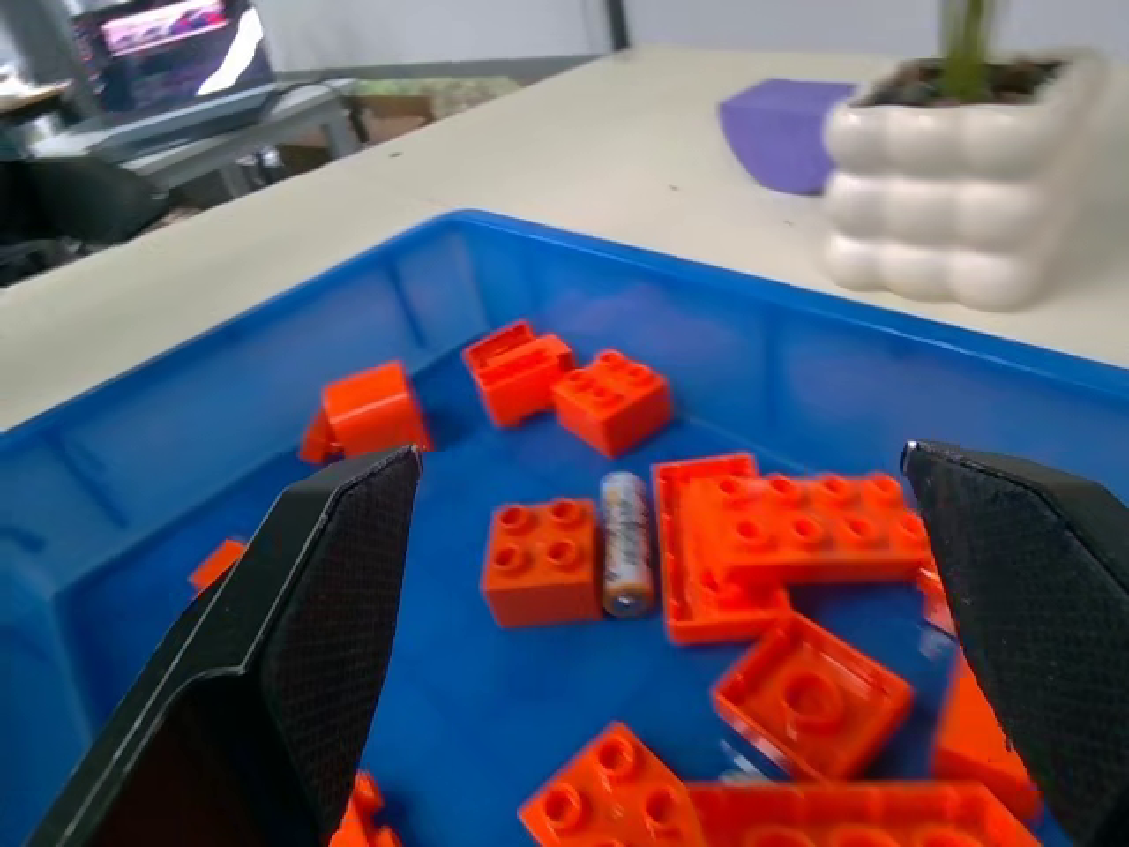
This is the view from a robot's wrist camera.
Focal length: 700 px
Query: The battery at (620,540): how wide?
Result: 1.3 cm
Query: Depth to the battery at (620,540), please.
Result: 20.2 cm
